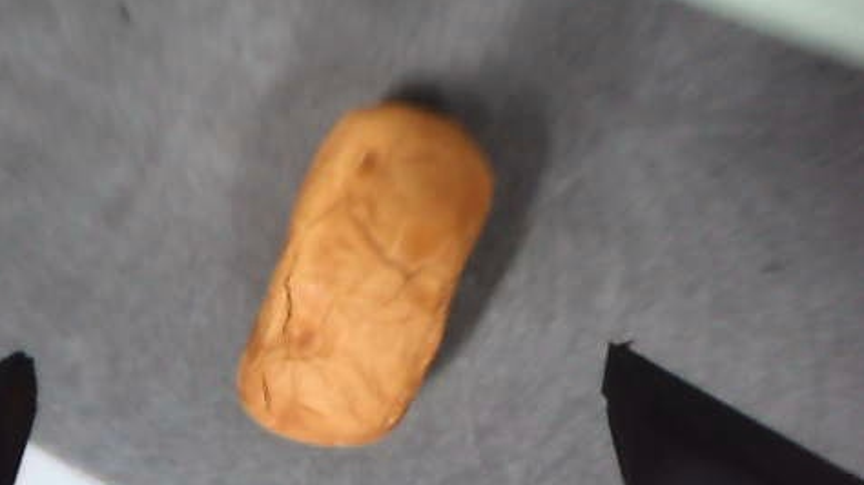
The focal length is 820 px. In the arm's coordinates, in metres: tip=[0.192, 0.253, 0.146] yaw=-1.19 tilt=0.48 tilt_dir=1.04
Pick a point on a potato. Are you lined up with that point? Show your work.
Potato: pixel (369, 272)
Going straight down, the gripper lands at: (417, 307)
Offset right in the image ≈ -0.012 m
Offset up in the image ≈ 0.008 m
Image right, in the arm's axes = (cos(yaw), sin(yaw)) = (cos(-1.19), sin(-1.19)) = (0.372, -0.928)
Image up, in the arm's axes = (-sin(yaw), cos(yaw)) = (0.928, 0.372)
Move = offset right × image right + offset up × image up = -0.012 × (0.372, -0.928) + 0.008 × (0.928, 0.372) = (0.003, 0.014) m
Target = tip + move = (0.192, 0.253) + (0.003, 0.014) = (0.195, 0.267) m
Length of the move = √(0.003² + 0.014²) = 0.014 m
Lined up (within 0.02 m)? 0.014 < 0.02, so yes
